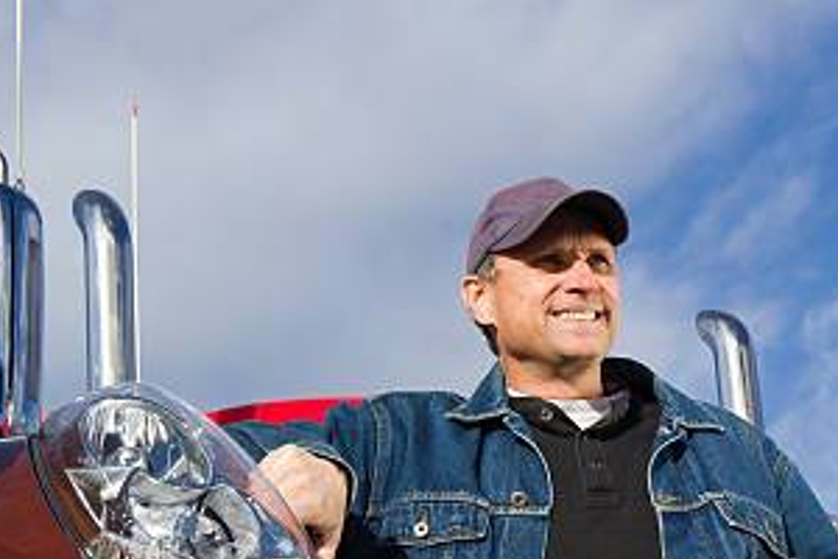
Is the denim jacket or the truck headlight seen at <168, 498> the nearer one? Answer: Comparing the denim jacket and the truck headlight seen at <168, 498>, the smaller distance from the camera belongs to the truck headlight.
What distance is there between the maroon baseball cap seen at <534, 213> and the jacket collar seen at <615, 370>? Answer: The estimated distance from the jacket collar seen at <615, 370> to the maroon baseball cap seen at <534, 213> is 0.30 m.
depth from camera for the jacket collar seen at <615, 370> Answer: From the lens, the jacket collar seen at <615, 370> is about 3.84 m away.
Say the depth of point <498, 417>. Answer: The camera's distance to point <498, 417> comes out to 3.65 m.
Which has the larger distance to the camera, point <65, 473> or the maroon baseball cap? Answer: Out of point <65, 473> and the maroon baseball cap, the one further from the camera is the maroon baseball cap.
